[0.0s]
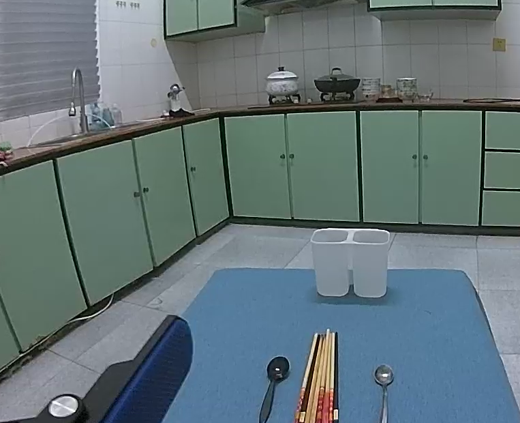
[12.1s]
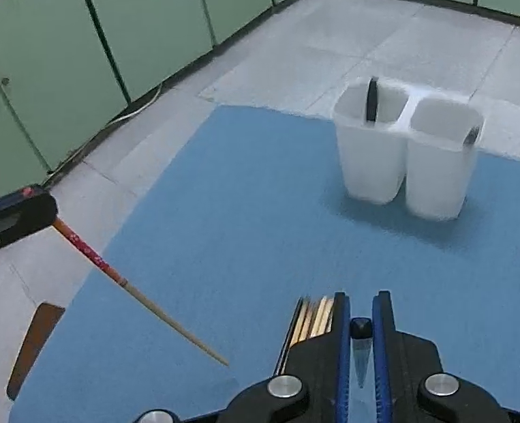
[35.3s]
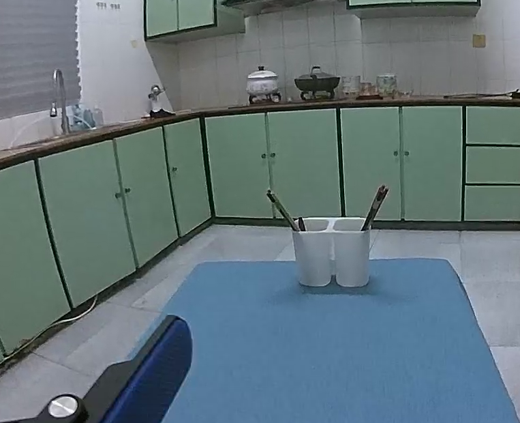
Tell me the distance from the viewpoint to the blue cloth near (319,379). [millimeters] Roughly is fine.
Roughly 561 mm.
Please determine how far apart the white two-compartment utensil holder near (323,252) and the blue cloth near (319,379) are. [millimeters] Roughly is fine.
Around 300 mm, point to point.
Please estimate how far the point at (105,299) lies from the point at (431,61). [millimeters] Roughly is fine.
That's roughly 2505 mm.
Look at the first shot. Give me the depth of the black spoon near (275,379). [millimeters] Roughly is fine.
I'd estimate 608 mm.
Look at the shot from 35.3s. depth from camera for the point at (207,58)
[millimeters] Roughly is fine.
3260 mm or so.
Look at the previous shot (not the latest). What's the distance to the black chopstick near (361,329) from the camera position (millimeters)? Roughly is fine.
Somewhere near 117 mm.
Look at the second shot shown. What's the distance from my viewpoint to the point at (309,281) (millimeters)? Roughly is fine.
Roughly 432 mm.
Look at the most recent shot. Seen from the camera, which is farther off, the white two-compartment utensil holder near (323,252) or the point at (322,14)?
The point at (322,14).
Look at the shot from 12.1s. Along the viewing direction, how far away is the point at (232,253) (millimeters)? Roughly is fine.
The camera is 481 mm from the point at (232,253).
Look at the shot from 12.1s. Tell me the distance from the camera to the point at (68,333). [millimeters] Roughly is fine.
The camera is 462 mm from the point at (68,333).
